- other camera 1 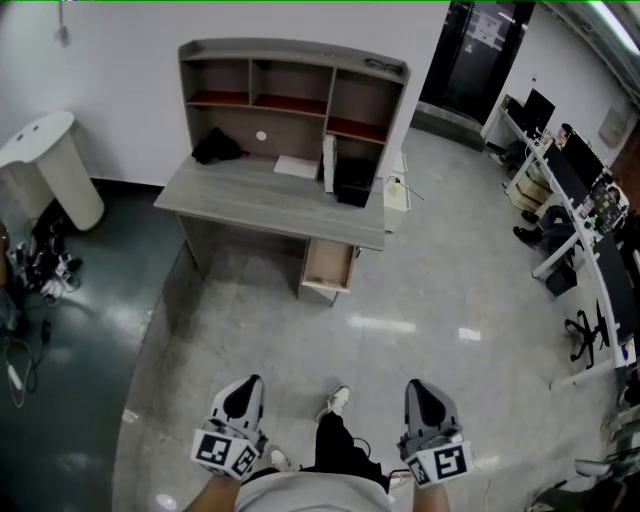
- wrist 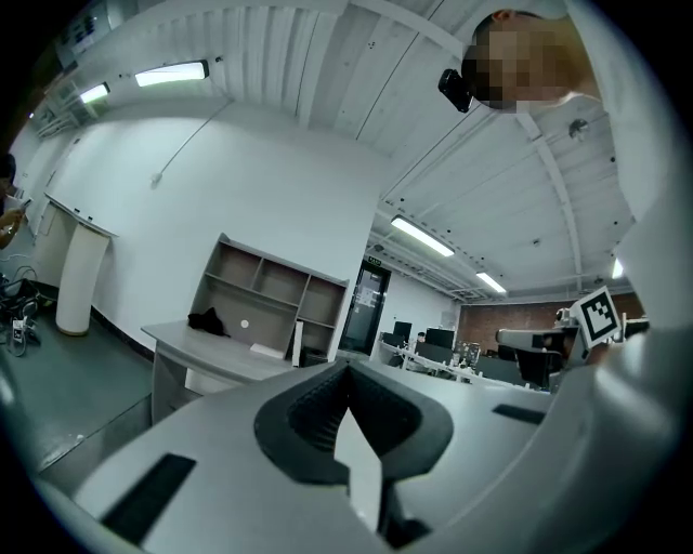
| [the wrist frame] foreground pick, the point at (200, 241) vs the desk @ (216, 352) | the desk @ (216, 352) |
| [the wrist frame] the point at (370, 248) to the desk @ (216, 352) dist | 3.4 m |
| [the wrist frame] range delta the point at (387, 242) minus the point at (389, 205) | 0.8 m |
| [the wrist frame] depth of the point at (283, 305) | 1.1 m |
